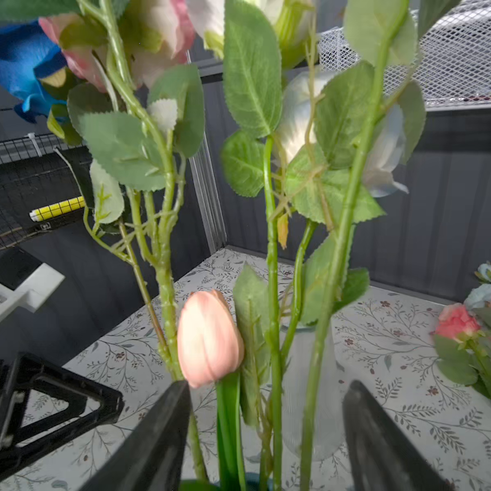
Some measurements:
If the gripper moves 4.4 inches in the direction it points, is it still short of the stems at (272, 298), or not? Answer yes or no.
No
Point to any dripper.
Not found
